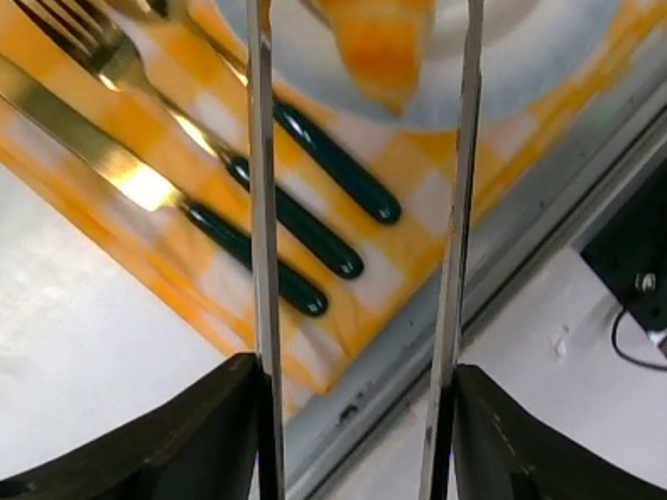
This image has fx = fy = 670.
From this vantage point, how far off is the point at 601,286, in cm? 35.4 cm
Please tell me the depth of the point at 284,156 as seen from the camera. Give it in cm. 32.0 cm
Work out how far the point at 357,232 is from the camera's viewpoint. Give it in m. 0.328 m
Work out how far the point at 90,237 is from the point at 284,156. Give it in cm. 9.5 cm
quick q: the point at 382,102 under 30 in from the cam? yep
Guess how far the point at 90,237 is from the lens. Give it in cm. 30.7 cm
